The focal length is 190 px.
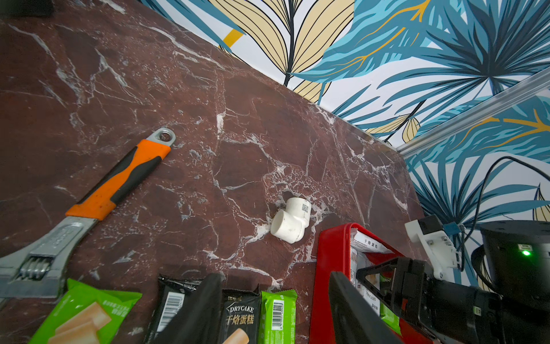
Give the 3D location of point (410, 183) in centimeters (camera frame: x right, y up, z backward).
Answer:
(43.7, -3.8, -61.9)

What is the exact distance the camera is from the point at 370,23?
1.211 feet

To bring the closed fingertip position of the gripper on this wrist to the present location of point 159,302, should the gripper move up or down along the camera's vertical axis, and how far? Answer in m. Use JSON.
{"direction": "down", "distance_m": 0.058}

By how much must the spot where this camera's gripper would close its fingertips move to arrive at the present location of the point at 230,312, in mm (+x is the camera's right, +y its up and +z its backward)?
(-44, -81, -95)

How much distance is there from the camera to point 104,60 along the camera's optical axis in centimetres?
23.8

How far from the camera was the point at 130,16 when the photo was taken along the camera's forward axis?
283 mm

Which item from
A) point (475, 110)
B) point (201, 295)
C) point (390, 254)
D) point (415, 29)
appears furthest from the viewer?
point (475, 110)

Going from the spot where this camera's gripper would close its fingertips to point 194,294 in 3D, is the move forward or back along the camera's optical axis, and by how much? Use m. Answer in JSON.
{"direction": "back", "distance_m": 0.019}

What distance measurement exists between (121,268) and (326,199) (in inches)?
12.08

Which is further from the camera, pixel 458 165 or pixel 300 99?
pixel 458 165

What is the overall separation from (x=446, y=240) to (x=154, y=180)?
393 millimetres

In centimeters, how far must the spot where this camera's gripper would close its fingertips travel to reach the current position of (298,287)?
19.6

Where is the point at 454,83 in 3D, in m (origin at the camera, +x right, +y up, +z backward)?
(0.469, 0.213, -0.501)

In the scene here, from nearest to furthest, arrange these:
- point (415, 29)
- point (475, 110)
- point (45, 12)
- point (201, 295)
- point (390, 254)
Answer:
1. point (201, 295)
2. point (45, 12)
3. point (390, 254)
4. point (415, 29)
5. point (475, 110)

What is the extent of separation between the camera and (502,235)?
7.15 inches

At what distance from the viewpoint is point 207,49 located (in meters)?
0.346

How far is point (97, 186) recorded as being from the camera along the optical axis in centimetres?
17.7

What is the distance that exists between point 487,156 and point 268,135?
64.1cm

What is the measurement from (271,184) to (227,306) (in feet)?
0.531

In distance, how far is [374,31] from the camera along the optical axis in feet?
1.256

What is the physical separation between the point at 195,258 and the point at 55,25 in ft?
0.977

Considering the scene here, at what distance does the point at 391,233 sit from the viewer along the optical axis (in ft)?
1.457

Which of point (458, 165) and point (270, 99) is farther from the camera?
point (458, 165)

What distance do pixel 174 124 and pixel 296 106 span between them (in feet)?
0.863

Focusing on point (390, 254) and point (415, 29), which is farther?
point (415, 29)

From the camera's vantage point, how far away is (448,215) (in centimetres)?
58.6

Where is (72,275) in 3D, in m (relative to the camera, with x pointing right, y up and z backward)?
(-0.164, -0.079, -0.156)
